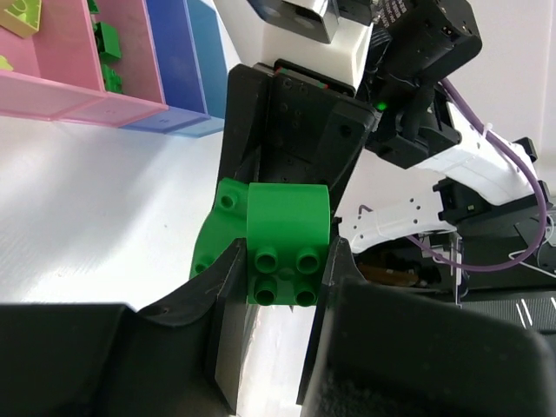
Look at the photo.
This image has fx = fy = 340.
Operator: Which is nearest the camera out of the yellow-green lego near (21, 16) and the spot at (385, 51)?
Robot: The spot at (385, 51) is closer.
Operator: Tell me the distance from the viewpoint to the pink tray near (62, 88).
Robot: 24.4 cm or so.
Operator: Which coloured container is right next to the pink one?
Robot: The blue one
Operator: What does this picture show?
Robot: A black robot gripper holds a green toy brick over a white surface, with pink and blue bins at the upper left and another robot arm in the background.
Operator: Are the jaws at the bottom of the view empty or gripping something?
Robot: They are gripping something.
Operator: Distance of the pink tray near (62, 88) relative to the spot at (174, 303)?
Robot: That's roughly 23.5 cm.
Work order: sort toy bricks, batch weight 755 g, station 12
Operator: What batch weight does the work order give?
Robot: 755 g
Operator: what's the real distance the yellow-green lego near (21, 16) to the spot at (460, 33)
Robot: About 33.4 cm, straight-line.
